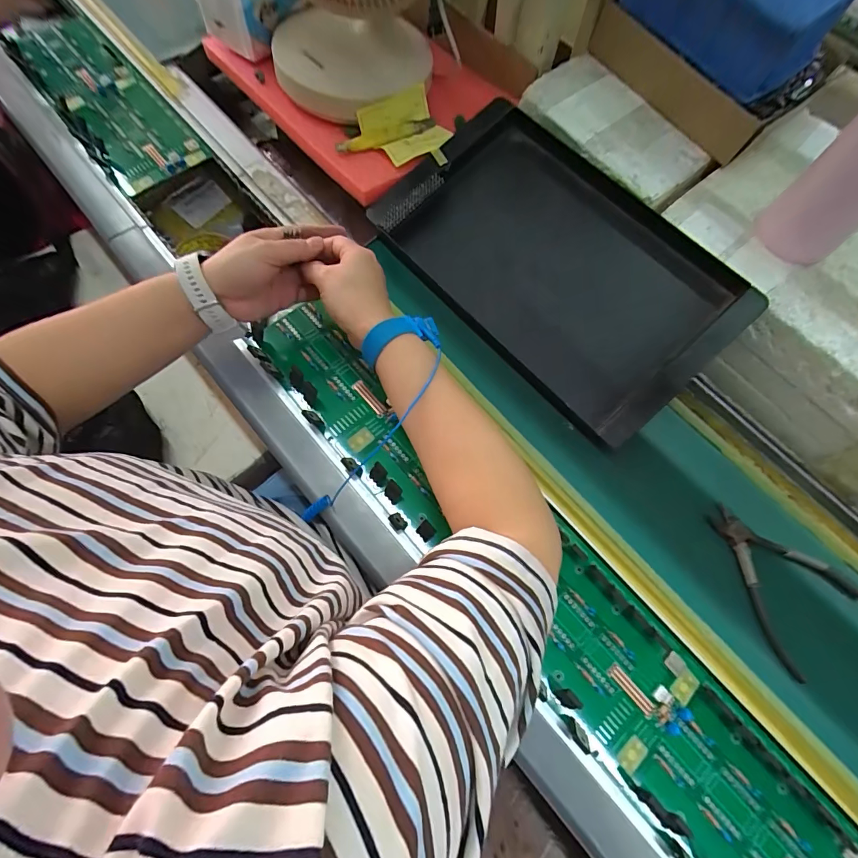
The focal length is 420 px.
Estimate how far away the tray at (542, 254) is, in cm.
46.8
